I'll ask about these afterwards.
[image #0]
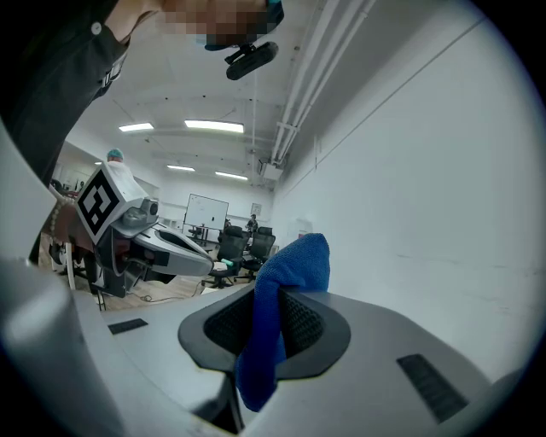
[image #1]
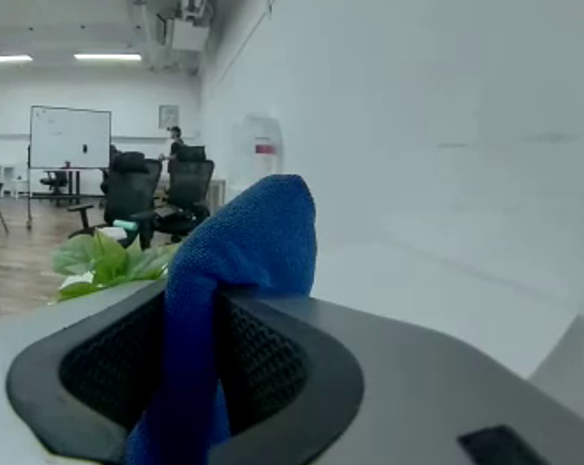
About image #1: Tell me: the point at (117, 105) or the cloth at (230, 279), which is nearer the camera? The cloth at (230, 279)
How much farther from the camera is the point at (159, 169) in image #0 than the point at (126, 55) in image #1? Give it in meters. 1.23 metres
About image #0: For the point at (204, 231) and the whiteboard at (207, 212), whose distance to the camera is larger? The point at (204, 231)
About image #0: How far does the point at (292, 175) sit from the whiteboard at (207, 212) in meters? 2.64 metres
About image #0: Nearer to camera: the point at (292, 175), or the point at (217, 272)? The point at (217, 272)
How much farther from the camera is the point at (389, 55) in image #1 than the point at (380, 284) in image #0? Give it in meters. 0.22 metres
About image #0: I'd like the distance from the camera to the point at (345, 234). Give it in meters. 0.99 metres
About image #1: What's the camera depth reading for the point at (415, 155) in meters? 0.82 metres
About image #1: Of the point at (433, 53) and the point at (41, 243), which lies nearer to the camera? The point at (433, 53)
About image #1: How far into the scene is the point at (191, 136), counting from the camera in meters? 4.38 metres
